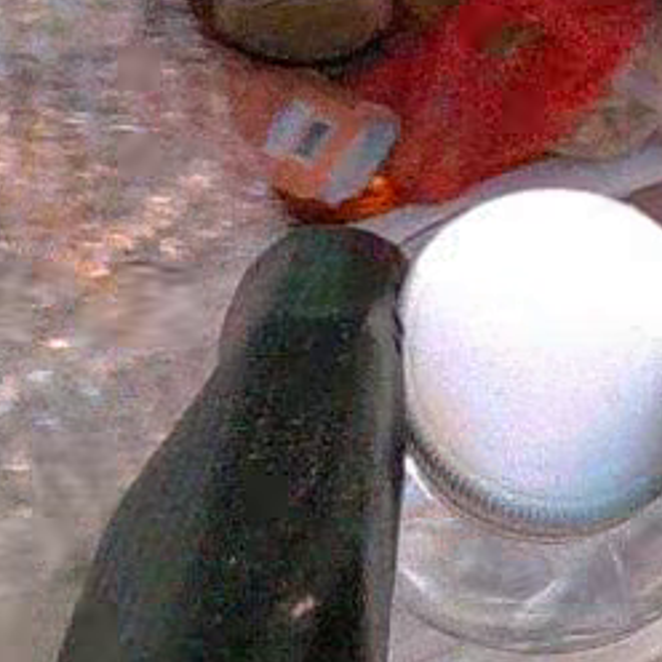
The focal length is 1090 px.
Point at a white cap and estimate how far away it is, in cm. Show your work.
Position in the image: (556, 356)
Endpoints: (555, 187), (569, 534)
Size in pixels = √((569 − 555)² + (534 − 187)²) = 347 px
True size ≈ 2.9 cm
Depth = focal length × true size / size in pixels = 1090 × 2.9 / 347 = 9.1 cm
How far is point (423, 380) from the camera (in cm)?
8.9
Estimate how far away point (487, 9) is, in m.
0.495
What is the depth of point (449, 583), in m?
0.112
